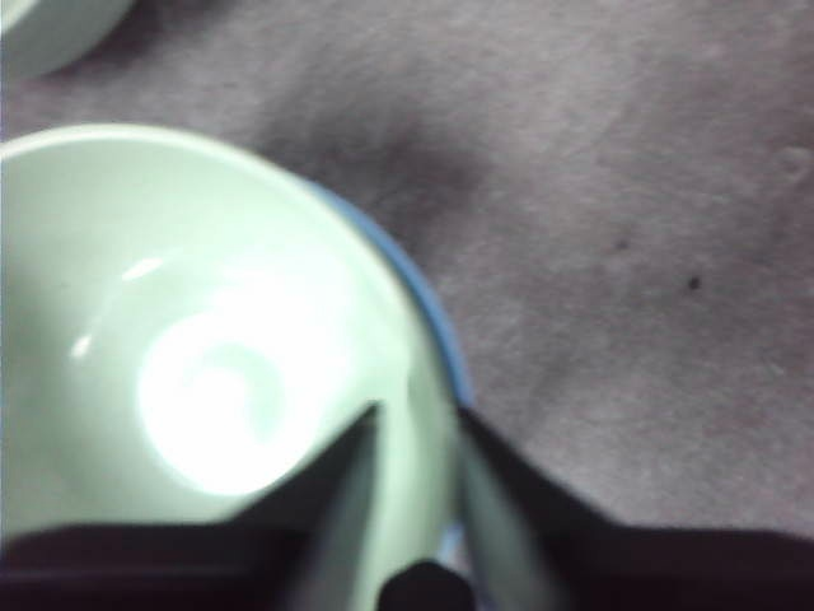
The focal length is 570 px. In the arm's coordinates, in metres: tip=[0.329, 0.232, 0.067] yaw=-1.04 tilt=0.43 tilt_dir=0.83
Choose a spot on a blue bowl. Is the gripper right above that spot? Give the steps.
Blue bowl: at (439, 331)
Where the gripper would land: (416, 414)
Offset right in the image ≈ 0.004 m
Offset up in the image ≈ 0.019 m
Image right, in the arm's axes = (cos(yaw), sin(yaw)) = (cos(-1.04), sin(-1.04)) = (0.506, -0.862)
Image up, in the arm's axes = (-sin(yaw), cos(yaw)) = (0.862, 0.506)
Move = offset right × image right + offset up × image up = 0.004 × (0.506, -0.862) + 0.019 × (0.862, 0.506) = (0.018, 0.006) m
Target = tip + move = (0.329, 0.232) + (0.018, 0.006) = (0.347, 0.238) m
Length of the move = √(0.018² + 0.006²) = 0.019 m
Lined up (within 0.02 m)? 0.019 < 0.02, so yes
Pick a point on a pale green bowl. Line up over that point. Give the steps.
Pale green bowl: at (218, 345)
Where the gripper would land: (416, 414)
Offset right in the image ≈ -0.069 m
Offset up in the image ≈ 0.014 m
Image right, in the arm's axes = (cos(yaw), sin(yaw)) = (cos(-1.04), sin(-1.04)) = (0.506, -0.862)
Image up, in the arm's axes = (-sin(yaw), cos(yaw)) = (0.862, 0.506)
Move = offset right × image right + offset up × image up = -0.069 × (0.506, -0.862) + 0.014 × (0.862, 0.506) = (-0.023, 0.067) m
Target = tip + move = (0.329, 0.232) + (-0.023, 0.067) = (0.306, 0.299) m
Length of the move = √((-0.023)² + 0.067²) = 0.071 m
Lined up already (within 0.02 m)? 0.071 ≥ 0.02, so no
